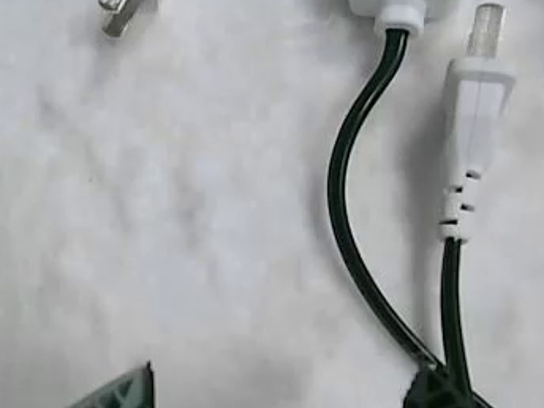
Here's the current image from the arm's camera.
pixel <315, 59> observed depth (millimeters) = 169
pixel <528, 329> vs pixel <71, 16> nearer camera = pixel <528, 329>
pixel <386, 95> observed depth (millimeters) = 164
sensor-to-pixel <494, 342> distance (millimeters) = 146
